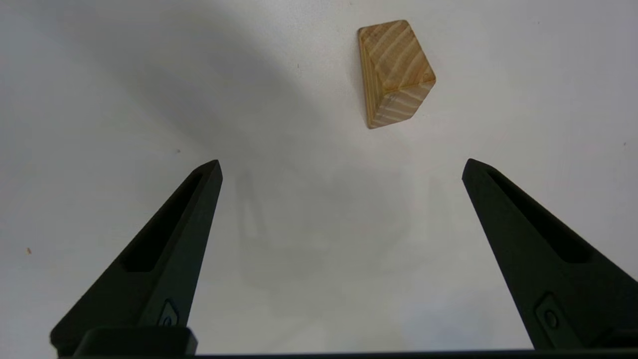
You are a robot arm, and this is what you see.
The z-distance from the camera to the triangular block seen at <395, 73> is 14 cm.
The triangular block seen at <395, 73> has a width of 3 cm.
